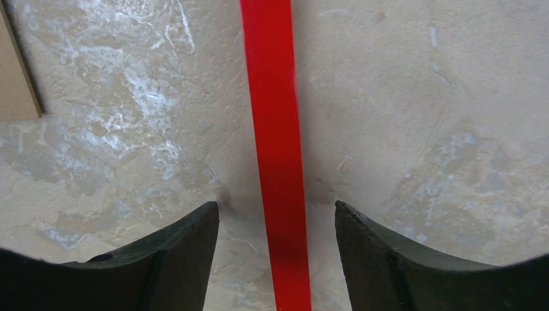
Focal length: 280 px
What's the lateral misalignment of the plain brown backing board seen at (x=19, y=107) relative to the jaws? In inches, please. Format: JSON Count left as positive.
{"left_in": 4.8}

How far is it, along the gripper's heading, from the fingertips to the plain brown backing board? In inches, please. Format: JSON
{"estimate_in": 1.1}

